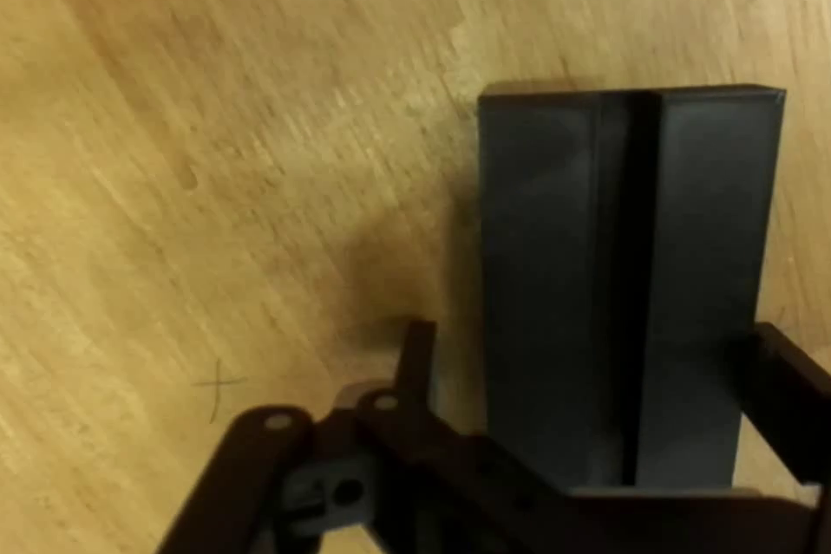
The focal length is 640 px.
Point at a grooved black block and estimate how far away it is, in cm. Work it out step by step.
Pixel: (627, 172)
Edge pixels: (484, 291), (758, 286)
Span in the image = √((758 - 484)² + (291 - 286)²) = 274 px
Actual span ≈ 6.1 cm
Depth = focal length · actual span / span in the image = 640 · 6.1 / 274 = 14.2 cm
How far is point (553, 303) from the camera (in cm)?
14.1
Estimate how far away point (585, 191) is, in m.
0.131
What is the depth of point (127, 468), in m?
0.179
